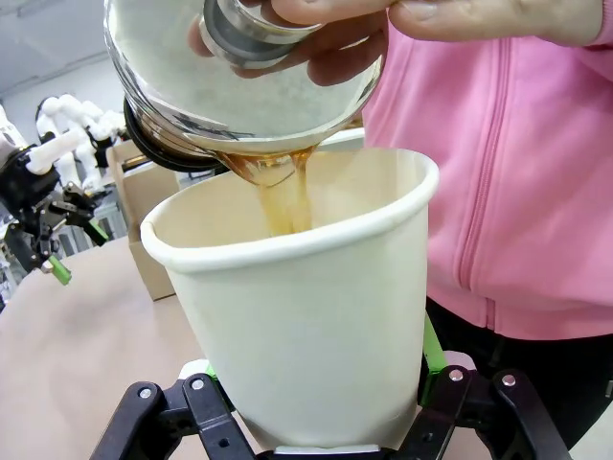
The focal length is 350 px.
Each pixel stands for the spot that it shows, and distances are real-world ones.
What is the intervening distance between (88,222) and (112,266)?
209 mm

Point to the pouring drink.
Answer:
(288,196)

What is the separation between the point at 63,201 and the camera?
1.294ft

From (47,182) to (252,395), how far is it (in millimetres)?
423

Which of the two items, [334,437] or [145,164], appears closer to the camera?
[334,437]

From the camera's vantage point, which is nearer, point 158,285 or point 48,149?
point 48,149

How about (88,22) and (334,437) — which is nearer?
(334,437)

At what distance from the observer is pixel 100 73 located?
4779mm

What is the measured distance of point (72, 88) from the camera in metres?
4.635

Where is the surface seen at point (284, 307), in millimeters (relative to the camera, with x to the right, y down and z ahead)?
(-4, 14, 67)

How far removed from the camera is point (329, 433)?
8.7 centimetres

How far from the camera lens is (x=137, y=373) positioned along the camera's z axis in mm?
329

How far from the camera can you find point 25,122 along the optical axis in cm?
435.0

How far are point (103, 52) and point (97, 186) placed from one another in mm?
4000

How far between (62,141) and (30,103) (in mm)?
6368

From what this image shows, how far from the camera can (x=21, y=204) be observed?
0.328 meters

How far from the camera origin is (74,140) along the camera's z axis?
34.1 centimetres

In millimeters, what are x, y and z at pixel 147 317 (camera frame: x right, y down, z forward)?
(-215, 108, 431)
